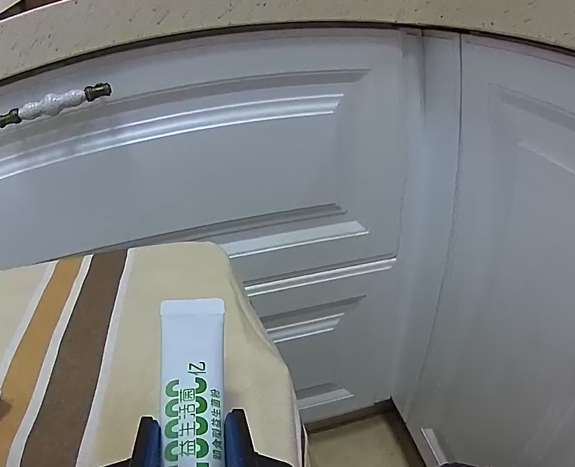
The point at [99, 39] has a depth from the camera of 34.9 cm.
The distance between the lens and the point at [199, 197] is 47.3 cm.
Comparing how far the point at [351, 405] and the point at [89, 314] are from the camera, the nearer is the point at [89, 314].
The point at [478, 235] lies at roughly 46.7 cm from the camera.
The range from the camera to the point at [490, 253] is 45.0 cm.
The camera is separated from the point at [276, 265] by 54.7 cm.
